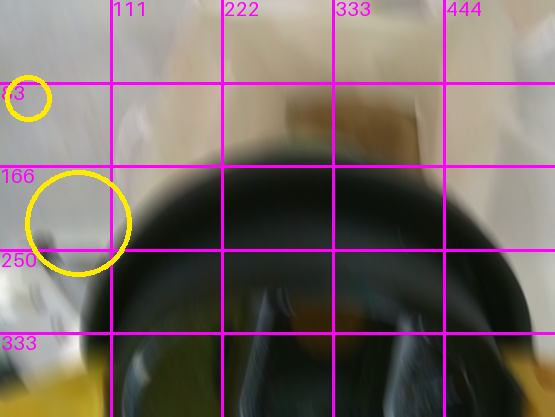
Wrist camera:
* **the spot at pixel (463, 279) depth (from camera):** 9 cm
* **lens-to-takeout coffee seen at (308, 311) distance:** 8 cm
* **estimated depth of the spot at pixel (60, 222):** 50 cm
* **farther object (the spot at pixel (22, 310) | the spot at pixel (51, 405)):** The spot at pixel (22, 310)
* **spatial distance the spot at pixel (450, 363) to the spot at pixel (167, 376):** 5 cm
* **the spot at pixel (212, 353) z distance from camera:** 8 cm
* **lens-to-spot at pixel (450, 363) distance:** 8 cm
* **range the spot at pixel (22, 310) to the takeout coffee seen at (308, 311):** 18 cm
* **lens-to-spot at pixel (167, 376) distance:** 8 cm
